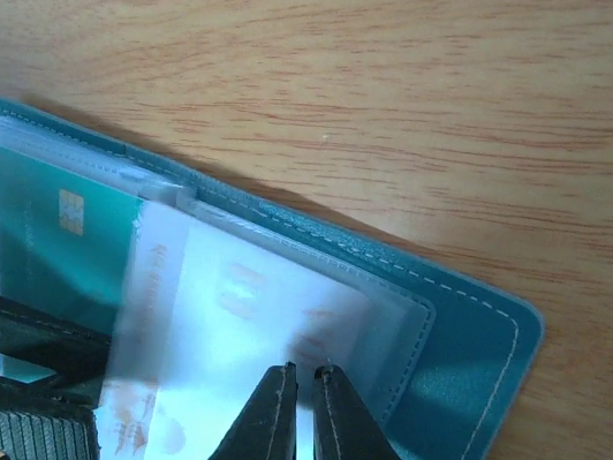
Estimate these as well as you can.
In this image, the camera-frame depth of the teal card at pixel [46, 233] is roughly 4.7 in.
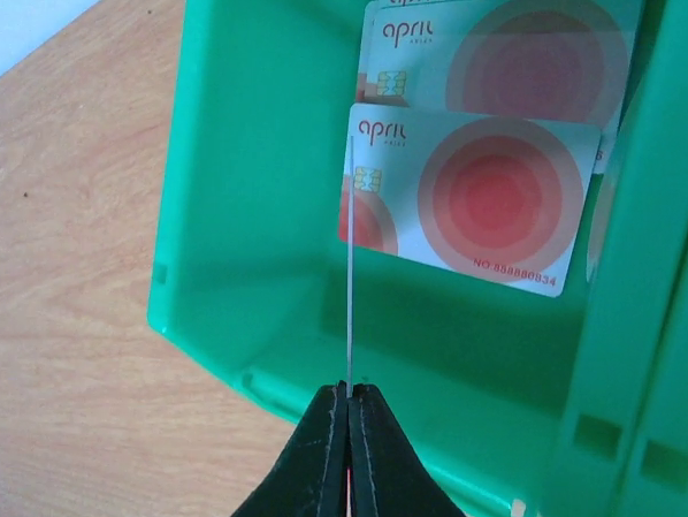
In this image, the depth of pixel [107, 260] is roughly 10.9 in.
